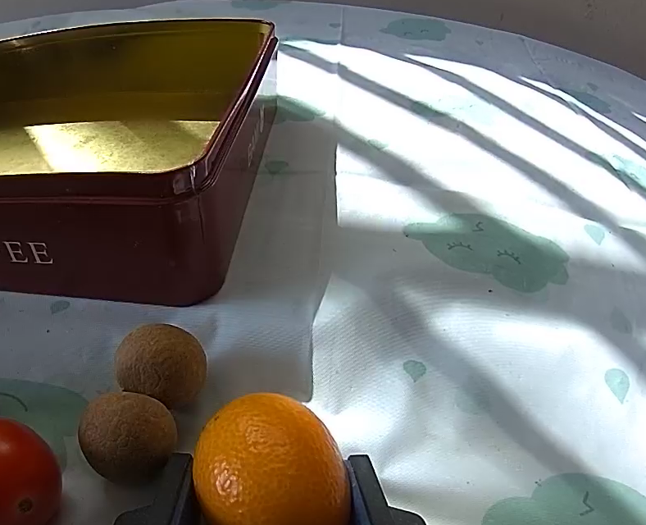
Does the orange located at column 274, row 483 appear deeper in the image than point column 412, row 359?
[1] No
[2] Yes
1
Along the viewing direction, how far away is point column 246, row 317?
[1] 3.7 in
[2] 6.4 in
2
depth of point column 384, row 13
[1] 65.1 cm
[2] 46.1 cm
2
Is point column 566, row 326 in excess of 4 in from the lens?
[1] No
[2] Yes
2
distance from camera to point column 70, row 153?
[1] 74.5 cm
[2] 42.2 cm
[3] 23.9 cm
3
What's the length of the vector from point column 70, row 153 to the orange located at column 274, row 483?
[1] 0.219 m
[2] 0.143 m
1
